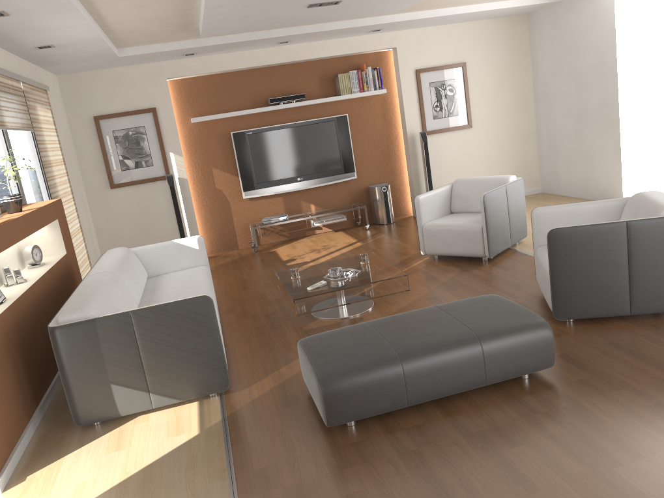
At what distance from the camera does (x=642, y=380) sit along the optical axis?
116 inches

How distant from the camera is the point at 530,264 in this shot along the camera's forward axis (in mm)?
5172

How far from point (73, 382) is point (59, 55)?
3.68 meters

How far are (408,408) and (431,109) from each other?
5.69 m

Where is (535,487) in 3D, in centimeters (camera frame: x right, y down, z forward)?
(80, 94, 228)

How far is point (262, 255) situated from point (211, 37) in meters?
2.61

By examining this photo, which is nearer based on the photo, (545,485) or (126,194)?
(545,485)

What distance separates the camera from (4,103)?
451cm

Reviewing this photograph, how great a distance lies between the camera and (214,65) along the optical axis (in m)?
7.17

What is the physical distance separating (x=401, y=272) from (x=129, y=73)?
4.52 meters

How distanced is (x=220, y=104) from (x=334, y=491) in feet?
19.7

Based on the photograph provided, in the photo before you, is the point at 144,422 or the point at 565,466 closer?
the point at 565,466

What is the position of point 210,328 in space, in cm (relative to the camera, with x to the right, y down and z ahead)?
(-71, 46, 338)

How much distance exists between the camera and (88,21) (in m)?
4.35

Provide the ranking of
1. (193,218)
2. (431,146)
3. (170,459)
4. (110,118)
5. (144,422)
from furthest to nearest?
(431,146)
(193,218)
(110,118)
(144,422)
(170,459)

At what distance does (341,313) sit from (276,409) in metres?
1.50

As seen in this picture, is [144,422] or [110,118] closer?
[144,422]

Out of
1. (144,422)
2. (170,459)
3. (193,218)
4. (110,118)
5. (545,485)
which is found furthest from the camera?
(193,218)

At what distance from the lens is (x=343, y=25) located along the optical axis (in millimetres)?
6668

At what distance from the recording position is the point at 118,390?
130 inches

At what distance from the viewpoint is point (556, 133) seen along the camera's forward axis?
793 cm

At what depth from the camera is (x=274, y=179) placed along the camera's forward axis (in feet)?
25.5

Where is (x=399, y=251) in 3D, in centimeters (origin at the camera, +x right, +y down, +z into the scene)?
(75, 3, 639)
